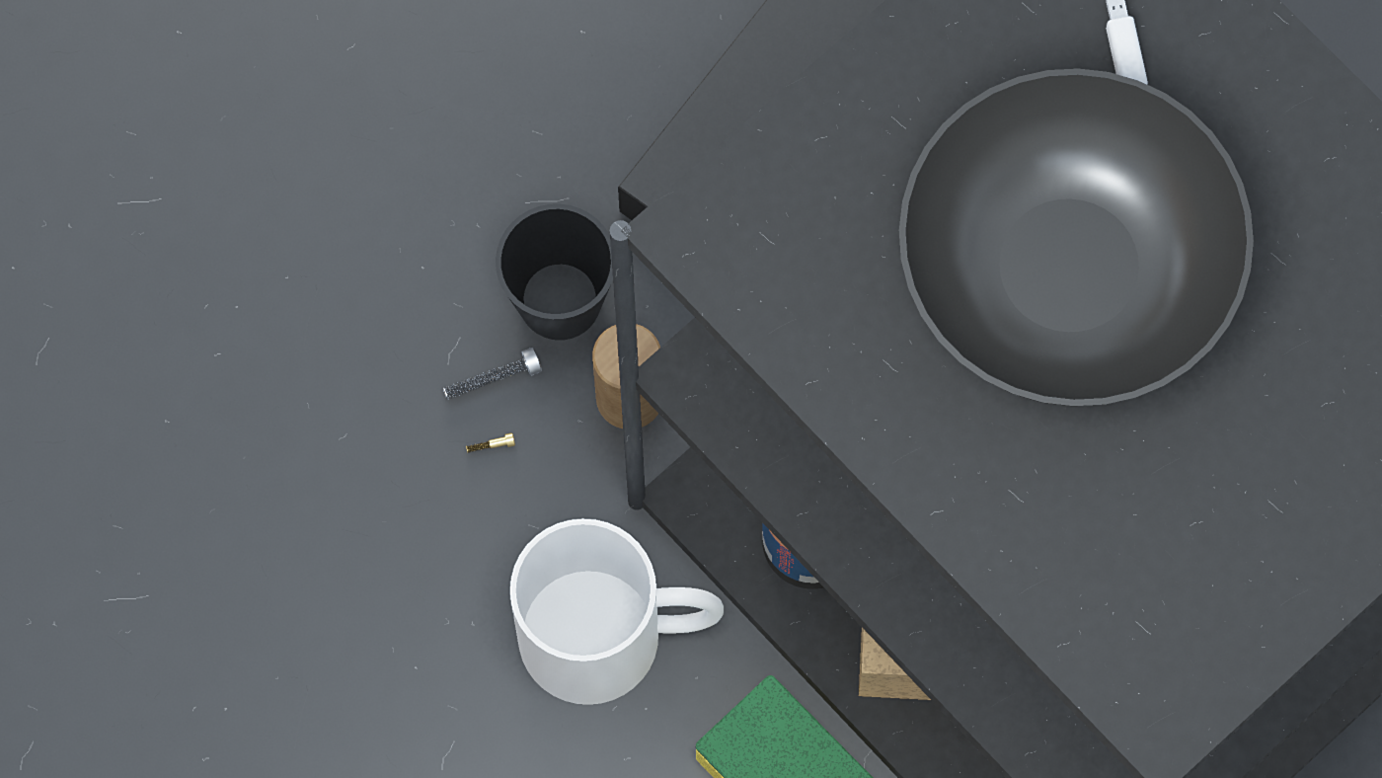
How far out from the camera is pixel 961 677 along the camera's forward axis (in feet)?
8.12

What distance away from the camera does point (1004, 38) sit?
2.31m

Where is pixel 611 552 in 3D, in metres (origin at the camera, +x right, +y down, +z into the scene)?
(-0.044, 0.090, 2.697)

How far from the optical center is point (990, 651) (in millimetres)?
2478

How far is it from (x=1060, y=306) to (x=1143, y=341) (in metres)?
0.04

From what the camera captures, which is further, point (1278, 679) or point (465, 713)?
point (465, 713)

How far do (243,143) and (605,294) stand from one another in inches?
9.87

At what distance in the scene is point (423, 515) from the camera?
108.85 inches

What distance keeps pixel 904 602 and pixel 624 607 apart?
11.78 inches

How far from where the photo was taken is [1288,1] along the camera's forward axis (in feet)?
9.34

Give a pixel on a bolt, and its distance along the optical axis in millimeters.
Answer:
(493,443), 2770 millimeters

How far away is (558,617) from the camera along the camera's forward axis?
274.4 cm

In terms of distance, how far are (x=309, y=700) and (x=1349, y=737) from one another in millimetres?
583

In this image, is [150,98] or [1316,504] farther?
[150,98]

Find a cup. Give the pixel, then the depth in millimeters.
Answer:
(556, 269), 2800 millimeters

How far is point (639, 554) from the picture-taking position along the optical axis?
2.65 metres

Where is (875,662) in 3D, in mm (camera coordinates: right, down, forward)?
(100, 150, 2663)

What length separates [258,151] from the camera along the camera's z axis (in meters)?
2.83
